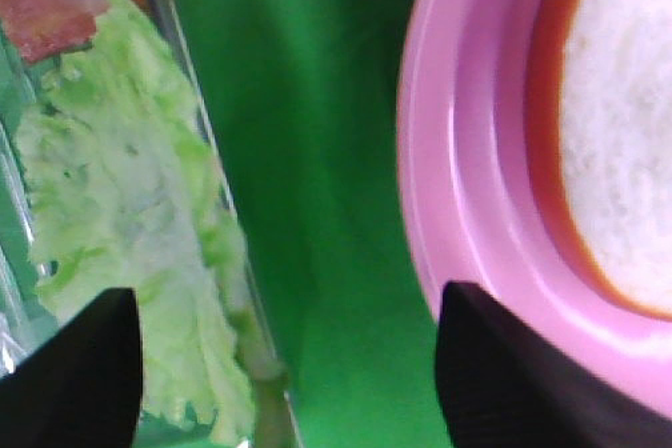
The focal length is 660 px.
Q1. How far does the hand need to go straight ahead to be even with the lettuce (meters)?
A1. around 0.053 m

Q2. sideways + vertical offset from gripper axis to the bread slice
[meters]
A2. 0.071 m right, 0.042 m up

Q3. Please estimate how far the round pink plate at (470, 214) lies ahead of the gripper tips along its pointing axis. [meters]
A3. around 0.037 m

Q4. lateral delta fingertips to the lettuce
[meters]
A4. 0.041 m left

